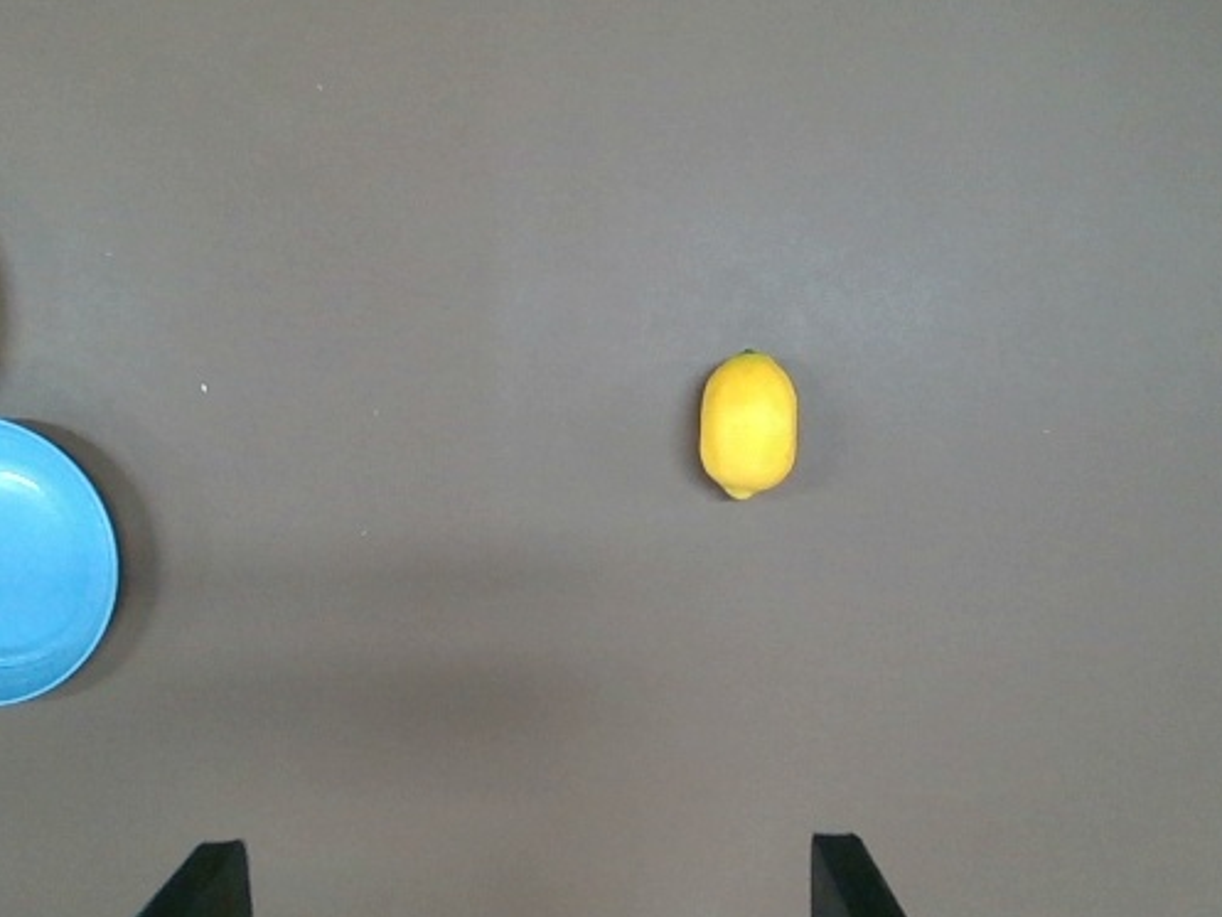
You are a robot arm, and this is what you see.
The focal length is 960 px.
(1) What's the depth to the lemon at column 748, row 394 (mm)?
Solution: 575mm
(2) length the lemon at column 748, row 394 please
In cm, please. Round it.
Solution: 9cm
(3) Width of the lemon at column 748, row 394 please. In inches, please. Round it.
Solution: 2in
